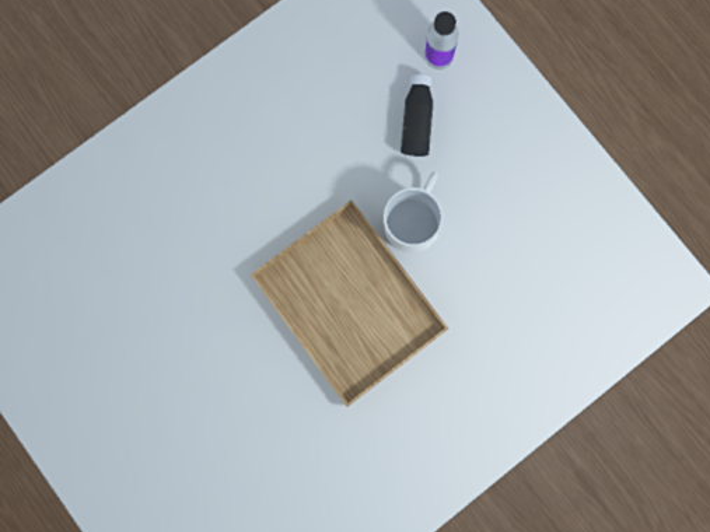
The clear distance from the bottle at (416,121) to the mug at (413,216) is 3 centimeters.
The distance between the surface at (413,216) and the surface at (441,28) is 27 centimeters.
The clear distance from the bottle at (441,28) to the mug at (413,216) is 17 centimeters.
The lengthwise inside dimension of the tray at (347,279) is 22 centimeters.
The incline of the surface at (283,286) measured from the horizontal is 0°.
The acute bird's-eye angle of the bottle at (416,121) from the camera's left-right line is 85°.
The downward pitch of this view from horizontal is 85°.
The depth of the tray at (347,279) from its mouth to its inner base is 2 centimeters.
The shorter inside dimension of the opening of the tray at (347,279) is 17 centimeters.
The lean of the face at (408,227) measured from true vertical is 90°.
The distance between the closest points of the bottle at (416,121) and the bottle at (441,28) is 2 centimeters.
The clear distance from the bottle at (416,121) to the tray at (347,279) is 10 centimeters.
